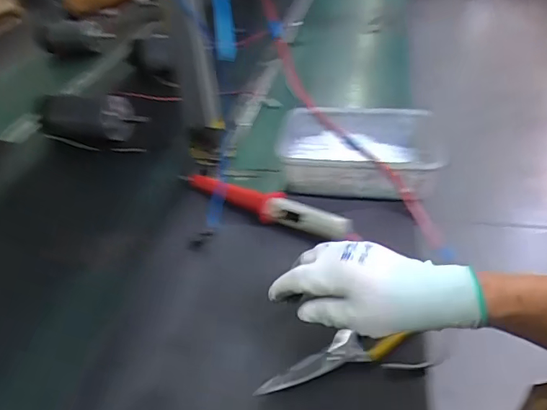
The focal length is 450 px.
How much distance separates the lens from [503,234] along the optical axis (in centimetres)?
162.9

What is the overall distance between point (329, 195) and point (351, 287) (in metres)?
0.30

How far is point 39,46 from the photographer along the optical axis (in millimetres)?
1346

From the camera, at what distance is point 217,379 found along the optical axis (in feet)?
1.43

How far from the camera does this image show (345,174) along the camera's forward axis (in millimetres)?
611

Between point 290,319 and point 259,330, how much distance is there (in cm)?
3.5

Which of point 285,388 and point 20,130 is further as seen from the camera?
point 20,130

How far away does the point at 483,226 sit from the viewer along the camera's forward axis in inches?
65.31

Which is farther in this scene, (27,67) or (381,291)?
(27,67)

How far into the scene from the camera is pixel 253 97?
93.4 centimetres

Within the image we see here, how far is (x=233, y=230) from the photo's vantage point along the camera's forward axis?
1.962 feet

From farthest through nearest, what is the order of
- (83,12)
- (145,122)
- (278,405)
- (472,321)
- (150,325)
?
(83,12), (145,122), (150,325), (278,405), (472,321)

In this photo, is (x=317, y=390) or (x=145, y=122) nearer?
(x=317, y=390)

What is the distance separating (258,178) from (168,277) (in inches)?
8.94

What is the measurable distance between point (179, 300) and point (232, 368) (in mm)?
122

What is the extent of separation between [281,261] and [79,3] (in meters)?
1.73

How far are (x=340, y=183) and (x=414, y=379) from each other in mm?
282

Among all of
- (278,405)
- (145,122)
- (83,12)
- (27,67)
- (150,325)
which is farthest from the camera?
(83,12)

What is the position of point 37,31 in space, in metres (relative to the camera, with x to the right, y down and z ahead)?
(-0.708, -0.522, 1.335)

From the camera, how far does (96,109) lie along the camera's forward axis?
0.82m

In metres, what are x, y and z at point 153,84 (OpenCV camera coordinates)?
(-0.292, -0.294, 1.090)

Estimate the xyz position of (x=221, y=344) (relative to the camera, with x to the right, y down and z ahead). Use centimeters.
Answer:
(-5.5, 14.7, 47.3)

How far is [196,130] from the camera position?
66.4 centimetres
